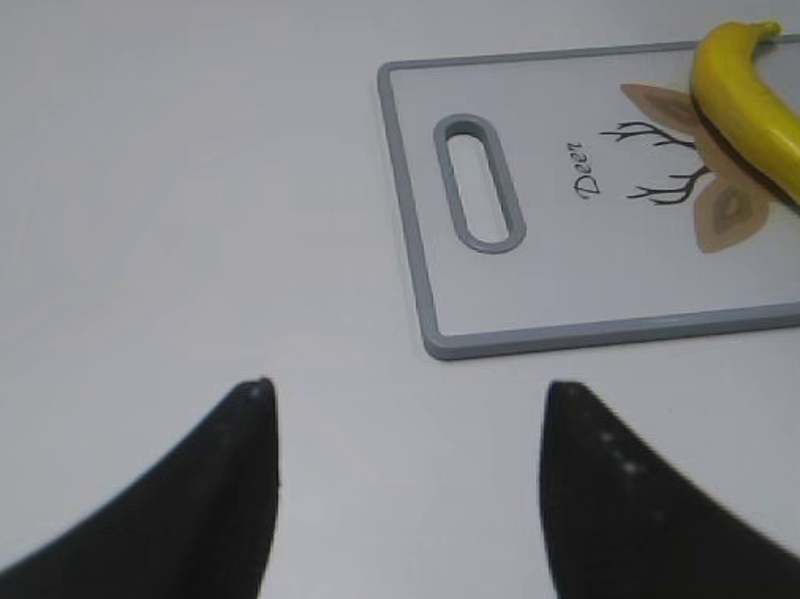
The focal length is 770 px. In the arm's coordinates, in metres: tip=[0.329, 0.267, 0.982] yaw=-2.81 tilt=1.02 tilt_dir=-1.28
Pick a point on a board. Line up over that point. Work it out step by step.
Board: at (549, 274)
Going straight down, the gripper lands: below the image
Error right in the image ~ 0.093 m
Error up in the image ~ 0.188 m
Image right, in the arm's axes = (cos(yaw), sin(yaw)) = (cos(-2.81), sin(-2.81)) = (-0.946, -0.326)
Image up, in the arm's axes = (-sin(yaw), cos(yaw)) = (0.326, -0.946)
Move = error right * image right + error up * image up = 0.093 * (-0.946, -0.326) + 0.188 * (0.326, -0.946) = (-0.027, -0.208) m
New position = tip + move = (0.329, 0.267) + (-0.027, -0.208) = (0.302, 0.059) m
Length of the move = sqrt((-0.027)**2 + (-0.208)**2) = 0.210 m
Lined up before the move (within 0.02 m)? 0.210 >= 0.02, so no
